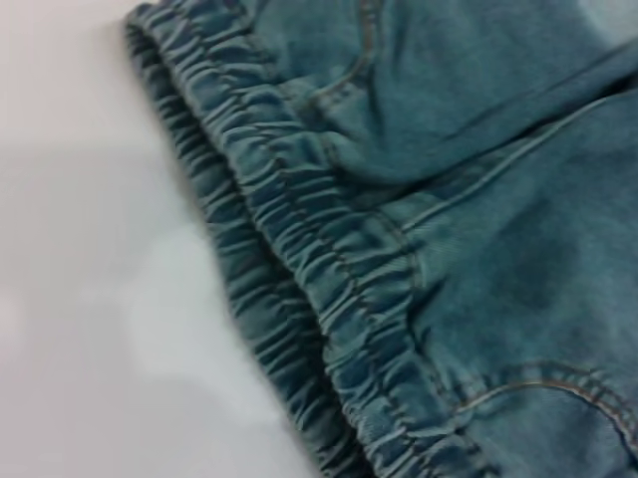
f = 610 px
[INFO] the surface at (25, 411) depth value: 19.6 centimetres
[INFO] distance camera to the surface at (581, 140): 26.2 centimetres
[INFO] the surface at (166, 366) to the surface at (470, 78) dist: 19.4 centimetres
